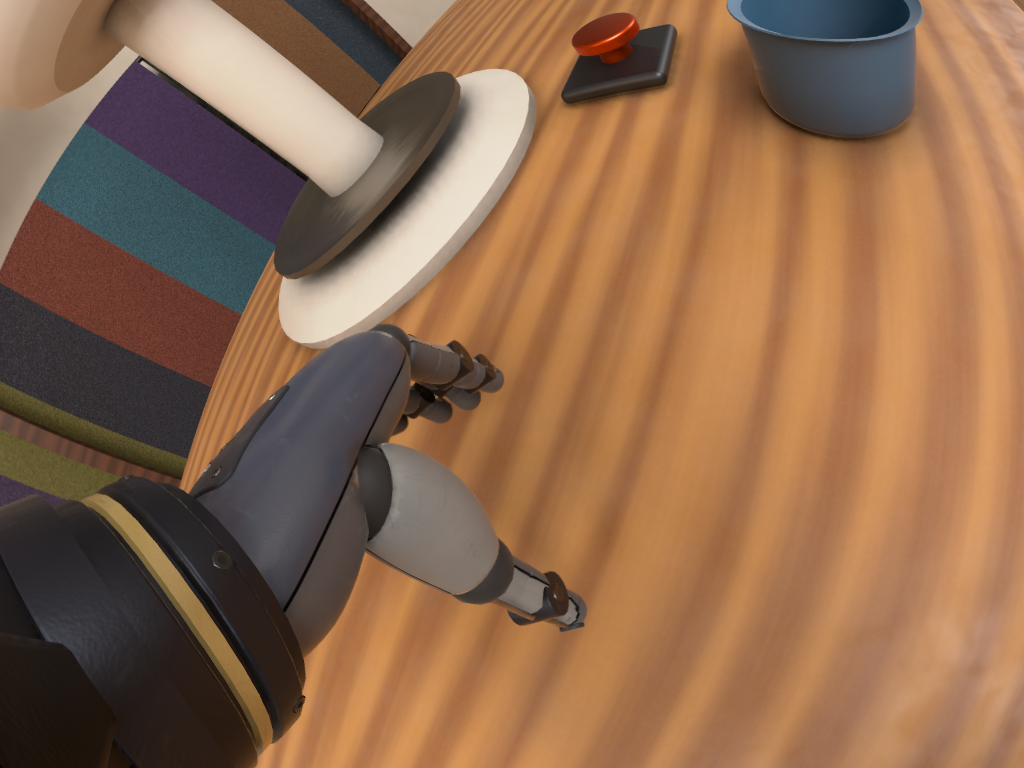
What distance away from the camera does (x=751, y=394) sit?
19.6 cm

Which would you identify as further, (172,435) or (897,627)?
(172,435)

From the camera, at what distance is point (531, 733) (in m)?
0.187

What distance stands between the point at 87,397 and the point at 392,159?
1205 millimetres

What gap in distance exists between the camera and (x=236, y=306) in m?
1.201

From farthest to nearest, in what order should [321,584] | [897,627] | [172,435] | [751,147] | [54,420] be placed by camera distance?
1. [172,435]
2. [54,420]
3. [751,147]
4. [897,627]
5. [321,584]

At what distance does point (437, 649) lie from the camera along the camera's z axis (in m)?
0.239

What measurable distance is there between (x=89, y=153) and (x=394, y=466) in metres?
1.486

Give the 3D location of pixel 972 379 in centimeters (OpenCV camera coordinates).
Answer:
(21.8, -0.2, 12.7)

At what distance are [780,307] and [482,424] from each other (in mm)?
193

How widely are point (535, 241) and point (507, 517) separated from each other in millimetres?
201

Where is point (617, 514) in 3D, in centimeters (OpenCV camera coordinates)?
(5.4, 6.6, 21.4)

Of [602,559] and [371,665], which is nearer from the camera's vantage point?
[602,559]

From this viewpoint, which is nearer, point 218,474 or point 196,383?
point 218,474

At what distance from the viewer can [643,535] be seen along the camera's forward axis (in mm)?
202

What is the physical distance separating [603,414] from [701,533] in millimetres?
85

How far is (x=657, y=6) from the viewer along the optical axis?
1.225ft

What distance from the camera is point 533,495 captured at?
245 mm

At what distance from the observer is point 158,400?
103.2cm

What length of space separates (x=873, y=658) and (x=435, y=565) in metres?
0.188

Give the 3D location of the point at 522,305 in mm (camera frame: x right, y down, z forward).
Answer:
(7, -55, 305)

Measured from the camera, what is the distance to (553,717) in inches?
7.29

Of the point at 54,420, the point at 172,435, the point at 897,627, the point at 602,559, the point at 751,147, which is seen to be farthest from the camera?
the point at 172,435
